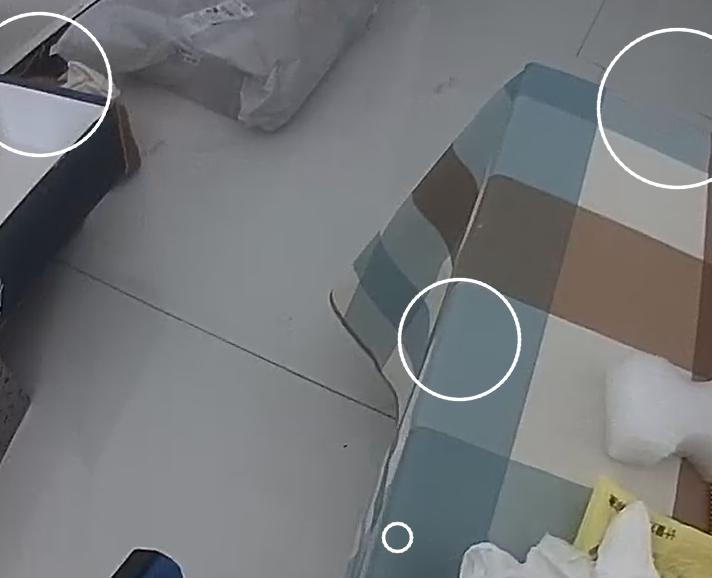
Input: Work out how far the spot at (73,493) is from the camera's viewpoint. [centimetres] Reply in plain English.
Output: Along the camera's viewing axis, the spot at (73,493) is 60.8 centimeters out.
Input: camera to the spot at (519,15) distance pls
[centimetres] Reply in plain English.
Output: The spot at (519,15) appears at a camera distance of 115.2 centimeters.
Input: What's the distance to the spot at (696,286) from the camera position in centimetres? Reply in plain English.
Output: The spot at (696,286) has a depth from the camera of 26.5 centimeters.
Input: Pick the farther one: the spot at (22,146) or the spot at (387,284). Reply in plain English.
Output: Between the spot at (22,146) and the spot at (387,284), the more distant from the lens is the spot at (22,146).
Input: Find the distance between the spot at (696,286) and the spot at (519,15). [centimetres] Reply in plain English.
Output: The straight-line distance between the spot at (696,286) and the spot at (519,15) is 103.7 centimeters.
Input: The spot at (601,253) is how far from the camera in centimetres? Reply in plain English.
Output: The estimated depth of the spot at (601,253) from the camera is 26.9 centimeters.
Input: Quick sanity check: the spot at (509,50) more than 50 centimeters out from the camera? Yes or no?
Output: yes
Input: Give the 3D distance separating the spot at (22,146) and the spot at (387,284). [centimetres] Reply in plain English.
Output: Measured in 3D, the distance from the spot at (22,146) to the spot at (387,284) is 47.9 centimeters.
